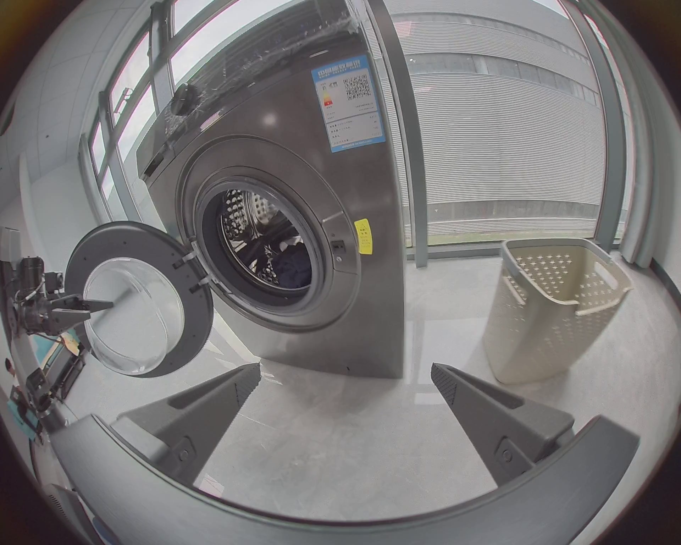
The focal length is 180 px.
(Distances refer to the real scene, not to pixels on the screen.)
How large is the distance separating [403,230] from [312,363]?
0.515 meters

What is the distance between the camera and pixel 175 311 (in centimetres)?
37.7

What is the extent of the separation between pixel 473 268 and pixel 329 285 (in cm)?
88.6

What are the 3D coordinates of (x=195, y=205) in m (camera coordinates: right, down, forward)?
(-0.321, -0.144, 0.325)

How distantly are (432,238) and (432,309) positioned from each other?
1.621 feet

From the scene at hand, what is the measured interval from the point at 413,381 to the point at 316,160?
0.613 metres

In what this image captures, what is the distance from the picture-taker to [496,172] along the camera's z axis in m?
0.708

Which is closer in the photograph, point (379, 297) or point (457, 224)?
point (379, 297)

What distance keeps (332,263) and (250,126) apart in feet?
0.832

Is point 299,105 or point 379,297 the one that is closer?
point 299,105

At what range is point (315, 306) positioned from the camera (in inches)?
15.56

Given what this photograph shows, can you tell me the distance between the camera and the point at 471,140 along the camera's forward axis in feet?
2.158

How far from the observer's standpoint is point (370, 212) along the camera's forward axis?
24.3cm

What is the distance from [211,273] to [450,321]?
0.824 metres

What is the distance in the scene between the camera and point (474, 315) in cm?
62.7

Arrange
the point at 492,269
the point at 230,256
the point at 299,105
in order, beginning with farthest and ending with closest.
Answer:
the point at 492,269, the point at 230,256, the point at 299,105

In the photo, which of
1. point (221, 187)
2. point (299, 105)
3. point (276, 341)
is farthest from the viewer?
point (276, 341)

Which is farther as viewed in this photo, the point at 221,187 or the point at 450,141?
the point at 450,141

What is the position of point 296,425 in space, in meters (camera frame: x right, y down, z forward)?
(-0.139, 0.468, 0.448)

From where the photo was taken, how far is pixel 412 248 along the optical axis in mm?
1006

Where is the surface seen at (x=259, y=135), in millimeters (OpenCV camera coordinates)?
(-118, -195, 212)

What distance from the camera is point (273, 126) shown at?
0.202 metres

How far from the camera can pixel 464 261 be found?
92.6 centimetres
